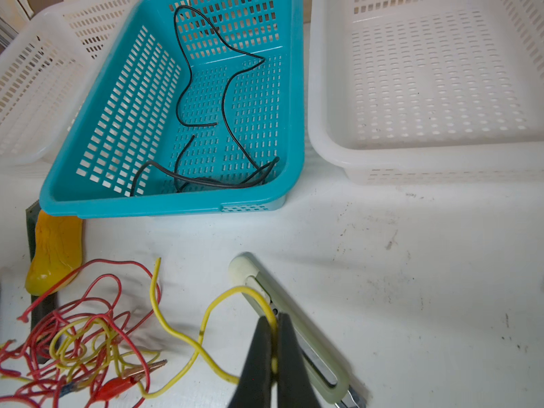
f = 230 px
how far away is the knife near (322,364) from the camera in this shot approximately 19.7 centimetres
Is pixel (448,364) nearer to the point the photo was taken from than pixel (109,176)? yes
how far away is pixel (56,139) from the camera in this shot approximately 26.1 centimetres
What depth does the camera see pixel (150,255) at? approximately 29.2 centimetres
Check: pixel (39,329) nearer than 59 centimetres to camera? yes
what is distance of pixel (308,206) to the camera approximately 26.5 centimetres
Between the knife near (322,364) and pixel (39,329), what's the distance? approximately 28.3 centimetres
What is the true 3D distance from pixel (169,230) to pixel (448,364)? approximately 31.0 centimetres
